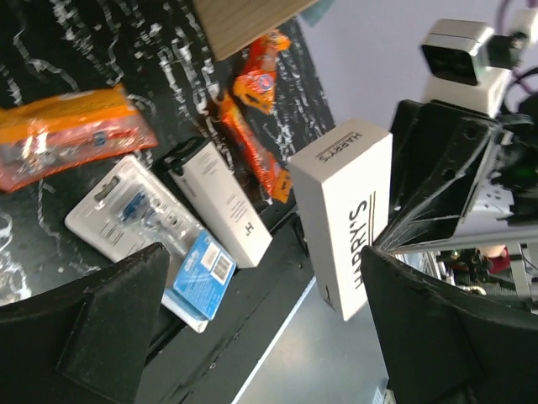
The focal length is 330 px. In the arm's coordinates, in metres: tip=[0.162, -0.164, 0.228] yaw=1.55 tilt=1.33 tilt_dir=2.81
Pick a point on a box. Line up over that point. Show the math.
Box: pixel (340, 172)
Where the gripper would land: (61, 274)
Error right in the image ≈ 0.039 m
Error up in the image ≈ 0.045 m
Image right, in the arm's axes = (cos(yaw), sin(yaw)) = (cos(1.55), sin(1.55)) = (0.021, 1.000)
Image up, in the arm's axes = (-sin(yaw), cos(yaw)) = (-1.000, 0.021)
Move = error right × image right + error up × image up = 0.039 × (0.021, 1.000) + 0.045 × (-1.000, 0.021) = (-0.044, 0.040) m
Target = tip + move = (0.162, -0.164) + (-0.044, 0.040) = (0.118, -0.124) m
Length of the move = √((-0.044)² + 0.040²) = 0.059 m
Lined up before moving (within 0.02 m)? 0.059 ≥ 0.02, so no
